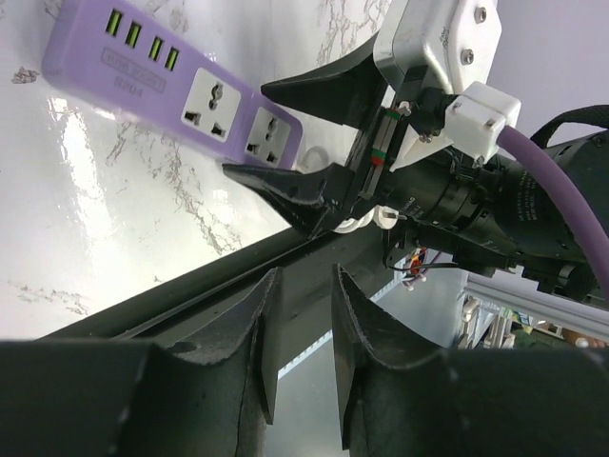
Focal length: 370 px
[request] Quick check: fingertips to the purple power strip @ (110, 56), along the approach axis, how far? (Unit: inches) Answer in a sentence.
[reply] The gripper's remaining advance to be level with the purple power strip @ (110, 56) is 3.9 inches.
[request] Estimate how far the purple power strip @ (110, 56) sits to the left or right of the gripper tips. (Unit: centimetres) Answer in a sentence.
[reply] The side-to-side move that centers the gripper on the purple power strip @ (110, 56) is 9.5 centimetres left.
